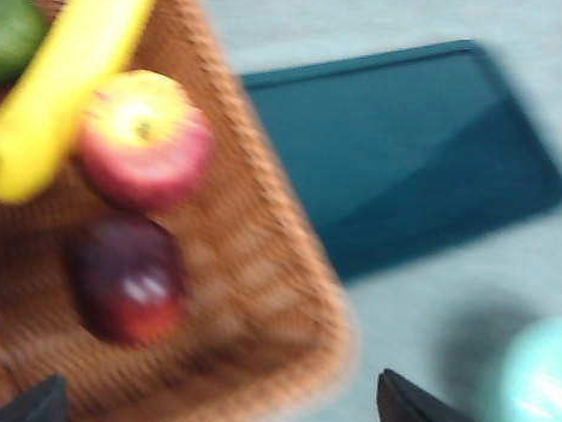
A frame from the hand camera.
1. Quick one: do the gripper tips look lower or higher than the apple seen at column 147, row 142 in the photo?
lower
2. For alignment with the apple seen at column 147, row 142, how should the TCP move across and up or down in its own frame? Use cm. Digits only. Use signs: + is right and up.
-3.9, 2.9
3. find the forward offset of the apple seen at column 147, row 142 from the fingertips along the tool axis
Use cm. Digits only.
17.0
